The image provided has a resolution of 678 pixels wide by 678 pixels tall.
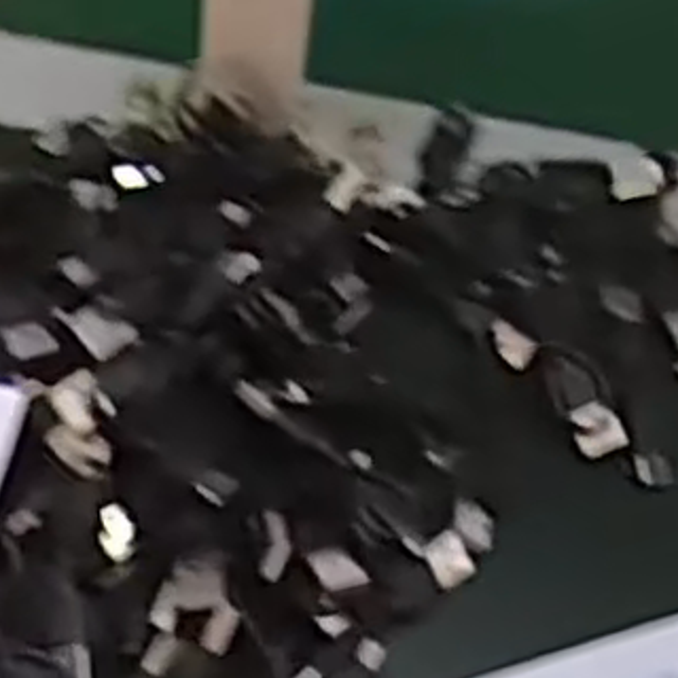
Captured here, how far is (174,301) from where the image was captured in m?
0.411

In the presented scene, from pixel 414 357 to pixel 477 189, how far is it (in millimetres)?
68

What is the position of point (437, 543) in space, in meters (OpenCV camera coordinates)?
(0.027, 0.055, 0.414)

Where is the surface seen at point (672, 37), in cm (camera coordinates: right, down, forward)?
(29.2, -26.4, 140.9)

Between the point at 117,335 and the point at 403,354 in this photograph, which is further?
the point at 403,354

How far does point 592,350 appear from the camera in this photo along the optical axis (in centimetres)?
44.5

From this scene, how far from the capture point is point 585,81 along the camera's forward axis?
1461 millimetres

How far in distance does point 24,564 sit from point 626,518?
0.561 feet

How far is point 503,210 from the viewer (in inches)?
18.58

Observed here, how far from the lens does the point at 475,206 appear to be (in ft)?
1.581

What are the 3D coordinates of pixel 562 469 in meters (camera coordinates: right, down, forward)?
(0.063, 0.037, 0.439)

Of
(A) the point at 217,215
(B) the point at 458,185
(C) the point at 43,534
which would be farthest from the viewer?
(B) the point at 458,185

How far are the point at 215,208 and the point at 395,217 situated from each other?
6.1 cm

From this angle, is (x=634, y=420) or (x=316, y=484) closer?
(x=316, y=484)

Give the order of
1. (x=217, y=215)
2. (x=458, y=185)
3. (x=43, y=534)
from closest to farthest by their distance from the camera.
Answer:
(x=43, y=534) → (x=217, y=215) → (x=458, y=185)

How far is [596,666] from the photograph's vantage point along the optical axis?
1.339 feet

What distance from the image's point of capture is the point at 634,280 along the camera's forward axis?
47.3cm

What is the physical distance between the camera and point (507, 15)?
1456 mm

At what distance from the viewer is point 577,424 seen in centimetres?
43.6

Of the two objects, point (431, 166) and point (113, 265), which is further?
point (431, 166)

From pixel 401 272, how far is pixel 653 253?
0.260 ft

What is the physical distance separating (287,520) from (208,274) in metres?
0.073

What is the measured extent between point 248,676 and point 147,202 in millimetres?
143
